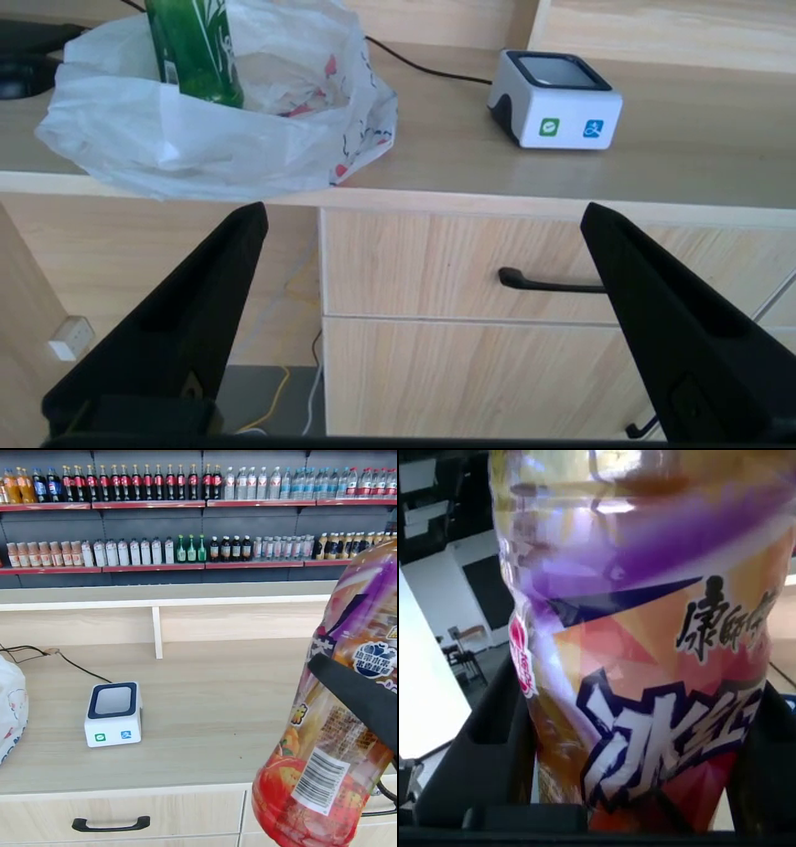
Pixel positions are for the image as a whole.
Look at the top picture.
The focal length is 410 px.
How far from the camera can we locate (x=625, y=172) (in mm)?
365

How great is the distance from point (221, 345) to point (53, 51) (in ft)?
2.114

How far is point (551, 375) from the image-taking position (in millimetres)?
470

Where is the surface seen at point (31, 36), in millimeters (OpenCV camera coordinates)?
(-489, -255, 530)

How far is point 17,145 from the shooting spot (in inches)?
12.84

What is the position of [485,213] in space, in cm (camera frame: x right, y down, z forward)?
(6.9, -1.2, 32.6)

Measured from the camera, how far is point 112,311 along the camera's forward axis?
1.062 metres

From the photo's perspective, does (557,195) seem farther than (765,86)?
No

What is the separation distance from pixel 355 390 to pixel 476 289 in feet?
0.672

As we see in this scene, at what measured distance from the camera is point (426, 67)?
589 mm

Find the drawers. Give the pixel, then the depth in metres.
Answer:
[498,286], 0.382 metres

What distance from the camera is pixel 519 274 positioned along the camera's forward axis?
0.365 m

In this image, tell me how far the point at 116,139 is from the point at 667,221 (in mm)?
386

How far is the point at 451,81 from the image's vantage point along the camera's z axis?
54.7cm

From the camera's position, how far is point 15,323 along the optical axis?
35.53 inches

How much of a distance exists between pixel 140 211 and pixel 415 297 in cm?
74.7

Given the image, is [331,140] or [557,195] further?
[557,195]

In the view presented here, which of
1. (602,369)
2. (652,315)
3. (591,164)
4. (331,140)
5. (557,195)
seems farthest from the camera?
(602,369)
